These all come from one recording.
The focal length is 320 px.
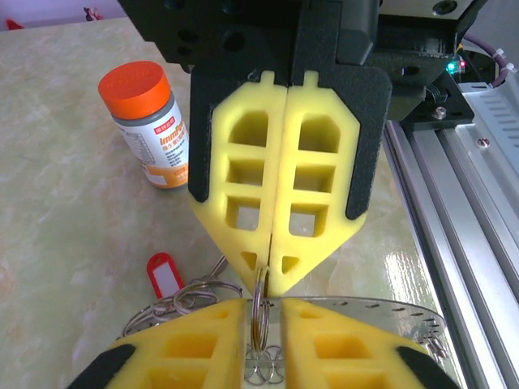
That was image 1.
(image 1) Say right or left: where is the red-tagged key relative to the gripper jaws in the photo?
left
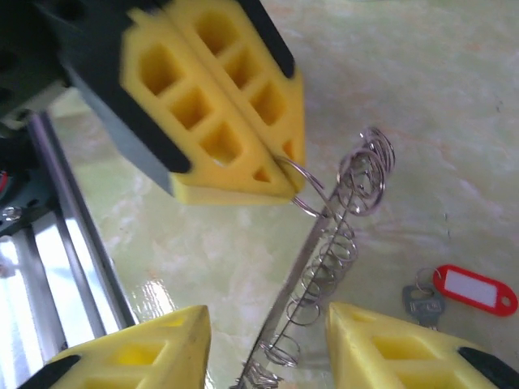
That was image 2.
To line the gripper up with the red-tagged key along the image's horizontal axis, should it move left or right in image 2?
right
